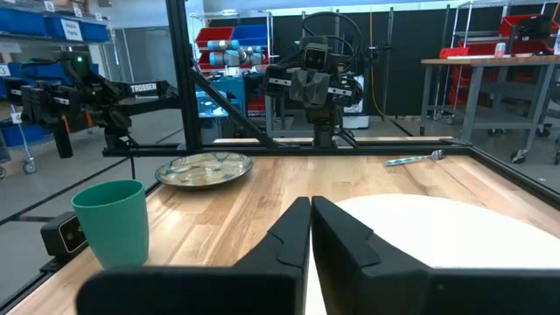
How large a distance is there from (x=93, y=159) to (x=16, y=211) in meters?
1.216

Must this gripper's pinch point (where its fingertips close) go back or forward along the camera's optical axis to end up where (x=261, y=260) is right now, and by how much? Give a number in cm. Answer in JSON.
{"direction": "back", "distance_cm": 5.0}

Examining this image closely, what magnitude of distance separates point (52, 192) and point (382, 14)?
4.759 m

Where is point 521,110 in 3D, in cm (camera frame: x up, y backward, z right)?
(55.4, -318.2, 271.9)

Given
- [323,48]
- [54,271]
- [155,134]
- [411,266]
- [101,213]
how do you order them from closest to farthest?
[411,266] < [101,213] < [54,271] < [323,48] < [155,134]

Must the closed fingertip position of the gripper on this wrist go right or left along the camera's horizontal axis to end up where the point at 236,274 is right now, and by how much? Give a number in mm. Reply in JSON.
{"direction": "left", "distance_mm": 16}

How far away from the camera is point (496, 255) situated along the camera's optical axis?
0.358 meters

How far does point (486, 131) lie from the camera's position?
367.2 cm

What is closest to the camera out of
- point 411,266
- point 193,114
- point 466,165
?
point 411,266

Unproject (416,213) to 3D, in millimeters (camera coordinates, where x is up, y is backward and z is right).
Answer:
(-88, -456, 218)

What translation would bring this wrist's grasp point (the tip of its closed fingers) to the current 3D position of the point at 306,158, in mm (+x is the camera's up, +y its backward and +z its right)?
(20, -636, 56)

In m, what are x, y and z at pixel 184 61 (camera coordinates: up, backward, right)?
(0.248, -0.715, -0.246)

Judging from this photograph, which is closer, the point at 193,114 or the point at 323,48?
the point at 323,48

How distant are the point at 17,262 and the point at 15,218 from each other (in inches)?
26.84

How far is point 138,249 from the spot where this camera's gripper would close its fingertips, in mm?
330

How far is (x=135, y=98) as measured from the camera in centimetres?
77.6

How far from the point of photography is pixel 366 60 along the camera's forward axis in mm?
4365

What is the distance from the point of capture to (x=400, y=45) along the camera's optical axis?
4356mm

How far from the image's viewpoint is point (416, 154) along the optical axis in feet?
2.432

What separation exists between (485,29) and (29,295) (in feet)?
18.411

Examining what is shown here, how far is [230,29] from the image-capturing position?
4.417 metres

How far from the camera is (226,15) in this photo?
15.027 ft

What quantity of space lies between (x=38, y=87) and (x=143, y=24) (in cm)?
464.6

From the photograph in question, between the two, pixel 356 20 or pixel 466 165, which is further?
pixel 356 20

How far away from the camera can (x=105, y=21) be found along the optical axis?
3.998m

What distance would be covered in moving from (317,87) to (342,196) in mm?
216

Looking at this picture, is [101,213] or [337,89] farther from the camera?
[337,89]
